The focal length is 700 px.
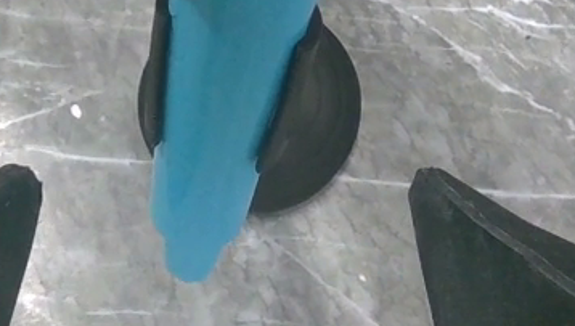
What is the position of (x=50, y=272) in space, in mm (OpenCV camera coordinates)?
(-117, 53, 342)

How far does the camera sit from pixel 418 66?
1.251ft

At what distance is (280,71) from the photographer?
16.3 cm

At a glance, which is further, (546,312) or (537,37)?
(537,37)

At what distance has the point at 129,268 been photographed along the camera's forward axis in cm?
34.3

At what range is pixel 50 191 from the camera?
35.4 centimetres

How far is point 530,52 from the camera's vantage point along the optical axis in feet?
1.265

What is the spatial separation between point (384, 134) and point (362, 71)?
1.48 inches

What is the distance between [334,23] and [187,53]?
0.240 metres

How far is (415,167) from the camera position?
14.30 inches

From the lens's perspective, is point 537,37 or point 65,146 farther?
point 537,37

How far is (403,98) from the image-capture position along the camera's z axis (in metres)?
0.375

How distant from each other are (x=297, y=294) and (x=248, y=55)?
8.15 inches

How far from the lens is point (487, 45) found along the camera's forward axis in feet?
1.266

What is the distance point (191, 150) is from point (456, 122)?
8.67 inches

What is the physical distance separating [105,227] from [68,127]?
0.059m

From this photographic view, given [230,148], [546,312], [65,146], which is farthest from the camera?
[65,146]

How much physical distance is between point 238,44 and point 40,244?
9.22 inches

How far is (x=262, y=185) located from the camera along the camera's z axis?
351 millimetres

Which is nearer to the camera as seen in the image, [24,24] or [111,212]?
[111,212]

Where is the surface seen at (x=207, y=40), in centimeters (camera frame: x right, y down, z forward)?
(-1.8, -2.7, 15.3)

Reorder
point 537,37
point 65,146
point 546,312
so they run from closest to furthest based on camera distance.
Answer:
point 546,312, point 65,146, point 537,37

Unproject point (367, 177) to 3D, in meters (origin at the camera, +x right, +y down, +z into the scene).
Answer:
(0.040, 0.007, 0.361)
